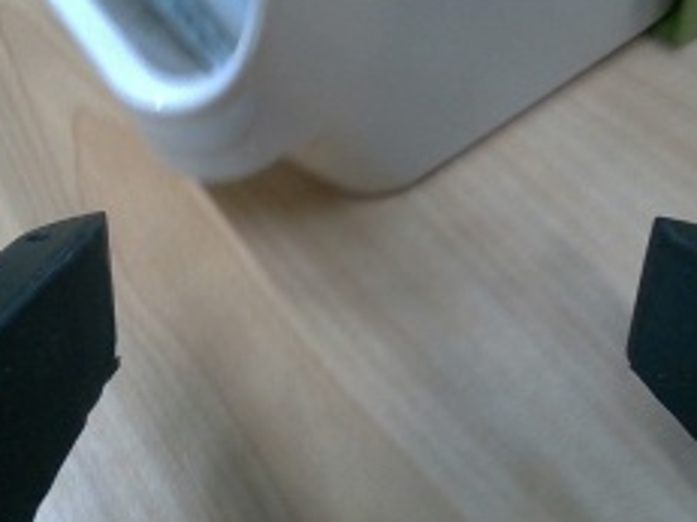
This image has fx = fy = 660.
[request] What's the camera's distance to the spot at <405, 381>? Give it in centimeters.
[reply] 13.1 centimeters
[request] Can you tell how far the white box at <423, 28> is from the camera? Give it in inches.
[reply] 4.4 inches
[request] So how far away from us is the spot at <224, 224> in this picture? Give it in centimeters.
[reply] 14.9 centimeters
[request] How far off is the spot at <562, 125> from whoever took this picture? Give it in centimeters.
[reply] 16.6 centimeters
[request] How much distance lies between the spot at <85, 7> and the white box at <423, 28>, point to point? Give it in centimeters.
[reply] 5.7 centimeters
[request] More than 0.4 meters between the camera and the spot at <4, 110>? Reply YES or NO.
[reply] NO
